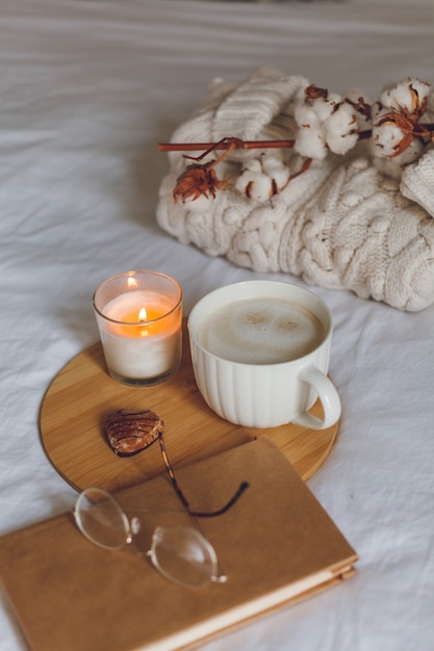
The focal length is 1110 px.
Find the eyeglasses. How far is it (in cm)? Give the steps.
Location: (166, 542)
Edge pixels: (76, 504), (226, 577)
Apparent span = √((226 - 76)² + (577 - 504)²) = 167 px
Real span ≈ 11.9 cm
Depth = focal length · real span / apparent span = 1110 · 11.9 / 167 = 79.1 cm
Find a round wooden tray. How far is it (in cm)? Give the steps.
Location: (167, 400)
Edge pixels: (40, 415), (331, 442)
Apparent span = √((331 - 40)² + (442 - 415)²) = 292 px
Real span ≈ 24.4 cm
Depth = focal length · real span / apparent span = 1110 · 24.4 / 292 = 92.8 cm
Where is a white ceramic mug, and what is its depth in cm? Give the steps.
Location: (263, 355)
Edge pixels: (210, 292), (326, 427)
Apparent span = √((326 - 210)² + (427 - 292)²) = 178 px
Real span ≈ 14.4 cm
Depth = focal length · real span / apparent span = 1110 · 14.4 / 178 = 89.8 cm
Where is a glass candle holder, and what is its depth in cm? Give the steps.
Location: (139, 327)
Edge pixels: (135, 271), (145, 385)
Apparent span = √((145 - 135)² + (385 - 271)²) = 114 px
Real span ≈ 9.9 cm
Depth = focal length · real span / apparent span = 1110 · 9.9 / 114 = 96.4 cm
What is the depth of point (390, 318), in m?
1.060
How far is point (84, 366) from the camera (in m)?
1.004
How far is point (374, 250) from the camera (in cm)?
103.2
